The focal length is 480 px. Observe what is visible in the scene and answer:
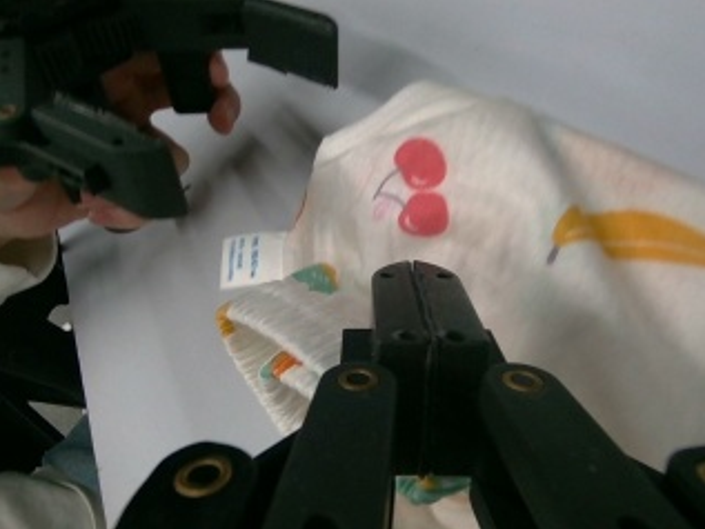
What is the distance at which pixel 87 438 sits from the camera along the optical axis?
40.2 centimetres

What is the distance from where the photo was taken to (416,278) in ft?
0.332

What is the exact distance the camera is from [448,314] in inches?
3.29

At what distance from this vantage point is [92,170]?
14.0cm

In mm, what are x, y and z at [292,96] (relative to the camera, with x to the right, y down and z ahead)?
(-31, -87, 251)

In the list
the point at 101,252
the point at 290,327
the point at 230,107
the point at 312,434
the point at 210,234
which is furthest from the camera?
the point at 101,252

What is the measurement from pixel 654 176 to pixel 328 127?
0.466ft

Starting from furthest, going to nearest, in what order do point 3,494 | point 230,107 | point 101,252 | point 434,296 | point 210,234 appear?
1. point 3,494
2. point 101,252
3. point 210,234
4. point 230,107
5. point 434,296

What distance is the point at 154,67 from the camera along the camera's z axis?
0.706 feet

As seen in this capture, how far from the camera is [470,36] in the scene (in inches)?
7.57

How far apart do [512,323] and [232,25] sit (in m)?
0.157

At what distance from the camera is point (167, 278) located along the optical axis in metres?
0.261

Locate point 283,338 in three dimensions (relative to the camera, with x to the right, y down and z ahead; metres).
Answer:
(-0.017, 0.018, 0.120)

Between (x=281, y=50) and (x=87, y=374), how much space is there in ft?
0.692

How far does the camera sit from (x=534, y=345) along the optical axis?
11.7cm

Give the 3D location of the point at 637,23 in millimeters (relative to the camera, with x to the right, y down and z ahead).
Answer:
(90, -77, 151)

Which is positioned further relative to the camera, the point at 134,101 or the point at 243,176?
the point at 243,176

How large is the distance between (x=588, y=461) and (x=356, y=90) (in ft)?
0.650

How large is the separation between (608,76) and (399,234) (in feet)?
0.277

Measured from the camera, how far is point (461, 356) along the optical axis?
2.93 inches

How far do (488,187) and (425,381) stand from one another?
0.230 ft

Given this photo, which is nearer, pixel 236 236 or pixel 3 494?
pixel 236 236
